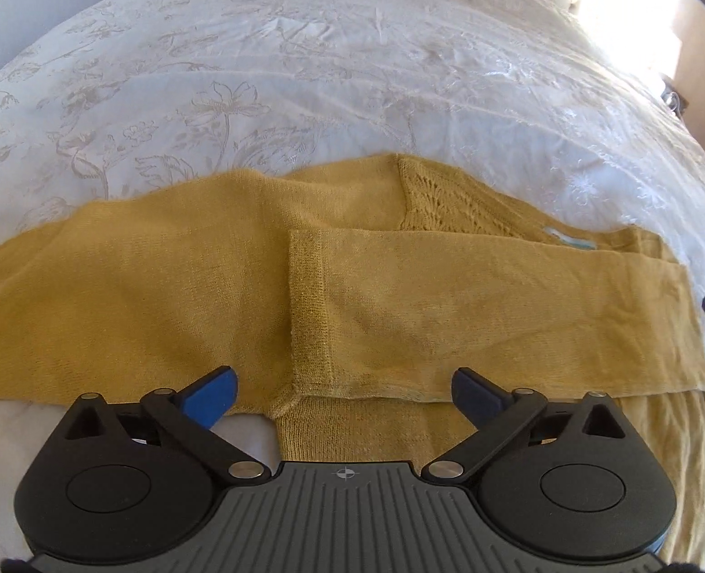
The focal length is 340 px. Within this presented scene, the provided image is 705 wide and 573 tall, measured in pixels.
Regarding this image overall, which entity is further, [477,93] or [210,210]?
[477,93]

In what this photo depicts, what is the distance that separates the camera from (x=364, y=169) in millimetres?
210

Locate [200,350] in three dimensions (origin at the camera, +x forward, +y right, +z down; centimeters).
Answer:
(14.2, -7.0, 2.9)

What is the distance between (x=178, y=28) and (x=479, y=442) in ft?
1.77

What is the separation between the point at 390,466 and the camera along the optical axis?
6.2cm

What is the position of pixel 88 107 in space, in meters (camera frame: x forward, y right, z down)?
(0.217, -0.257, -0.178)

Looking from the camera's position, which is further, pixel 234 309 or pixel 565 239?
pixel 565 239

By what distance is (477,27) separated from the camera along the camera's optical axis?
49.2cm

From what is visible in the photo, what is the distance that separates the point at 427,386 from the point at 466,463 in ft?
0.29

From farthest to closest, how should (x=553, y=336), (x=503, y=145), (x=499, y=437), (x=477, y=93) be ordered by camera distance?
(x=477, y=93) > (x=503, y=145) > (x=553, y=336) > (x=499, y=437)

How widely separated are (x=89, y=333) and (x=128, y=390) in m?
0.04

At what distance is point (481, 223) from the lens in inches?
8.14

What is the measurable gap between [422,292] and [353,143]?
12.1 cm

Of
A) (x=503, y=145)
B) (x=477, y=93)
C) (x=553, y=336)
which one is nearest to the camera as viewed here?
(x=553, y=336)

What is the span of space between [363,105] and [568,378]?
0.25 meters

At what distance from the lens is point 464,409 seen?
114mm

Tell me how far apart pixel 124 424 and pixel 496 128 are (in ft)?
1.10

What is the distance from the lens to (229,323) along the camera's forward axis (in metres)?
0.15

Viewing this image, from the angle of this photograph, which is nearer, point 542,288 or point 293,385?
point 293,385

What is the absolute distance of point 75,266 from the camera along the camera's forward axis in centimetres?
13.9

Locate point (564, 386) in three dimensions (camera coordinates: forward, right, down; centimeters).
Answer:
(15.6, 12.0, 5.5)

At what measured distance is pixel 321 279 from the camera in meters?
0.16

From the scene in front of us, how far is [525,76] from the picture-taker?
38.5 cm
